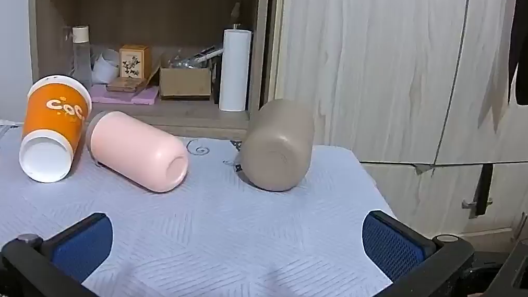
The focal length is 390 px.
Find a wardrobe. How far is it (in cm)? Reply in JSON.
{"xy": [390, 35], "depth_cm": 67.5}
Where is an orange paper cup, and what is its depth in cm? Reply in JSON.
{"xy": [57, 99], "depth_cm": 42.2}
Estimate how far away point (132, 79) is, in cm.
92.3
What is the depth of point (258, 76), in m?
0.772
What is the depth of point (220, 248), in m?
0.321
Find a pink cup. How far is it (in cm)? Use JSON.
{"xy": [135, 149], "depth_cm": 38.1}
